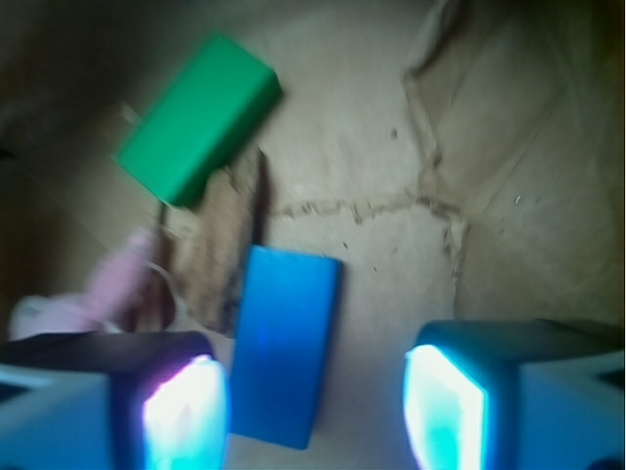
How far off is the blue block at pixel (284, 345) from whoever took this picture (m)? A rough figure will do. Maybe 0.10 m.
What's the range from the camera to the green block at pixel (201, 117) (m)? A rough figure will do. That's 0.11 m.
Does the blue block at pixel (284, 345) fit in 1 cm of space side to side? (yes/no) No
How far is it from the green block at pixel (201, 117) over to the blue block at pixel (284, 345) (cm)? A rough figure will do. That's roughly 8 cm.
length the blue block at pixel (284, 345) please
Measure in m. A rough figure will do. Estimated 0.06 m.
